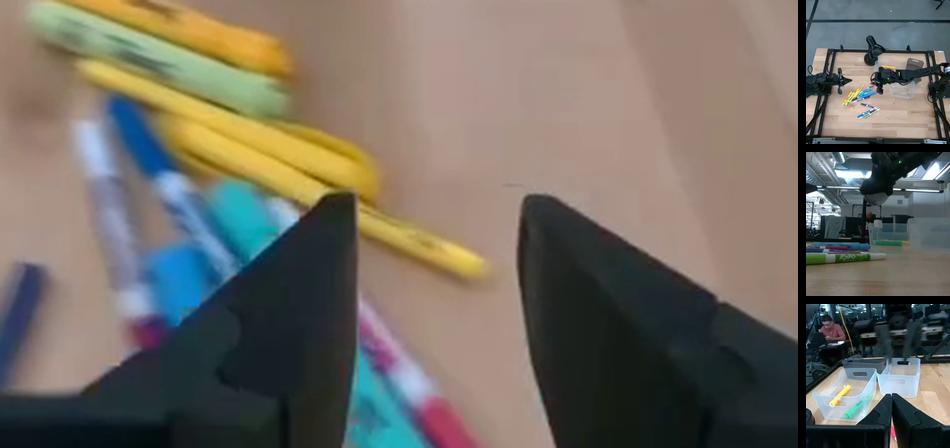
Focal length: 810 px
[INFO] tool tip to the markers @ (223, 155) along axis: 195 mm
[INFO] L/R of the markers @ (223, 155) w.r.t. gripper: Left
